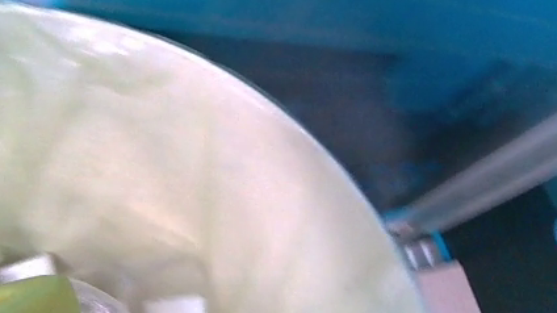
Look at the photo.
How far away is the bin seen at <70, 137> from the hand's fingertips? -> ~175 millimetres
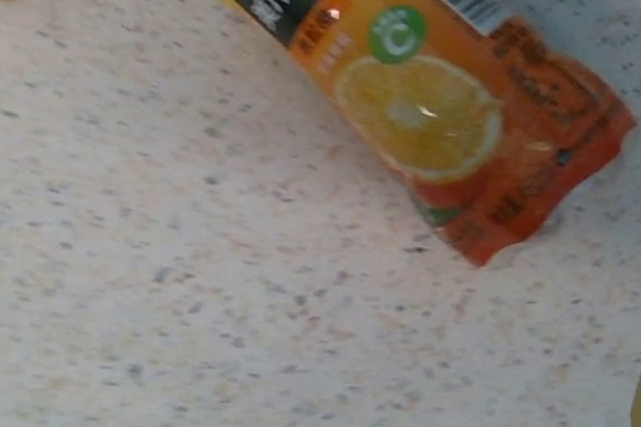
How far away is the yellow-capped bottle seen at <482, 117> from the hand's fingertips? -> ~101 millimetres
